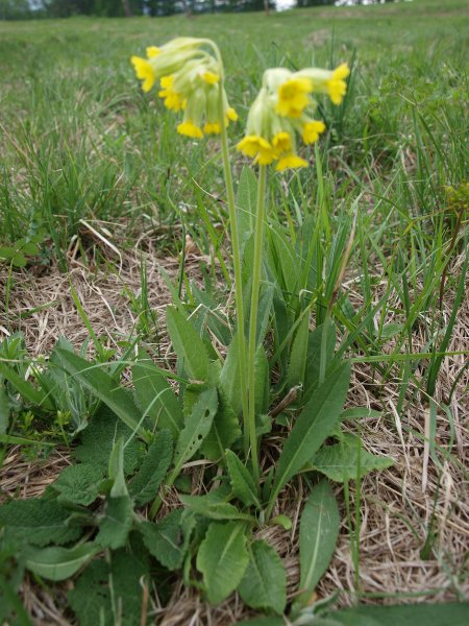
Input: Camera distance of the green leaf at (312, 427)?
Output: Approx. 0.356 metres.
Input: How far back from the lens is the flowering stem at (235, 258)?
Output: Approx. 0.319 metres.
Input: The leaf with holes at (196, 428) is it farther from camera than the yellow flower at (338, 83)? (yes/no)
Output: Yes.
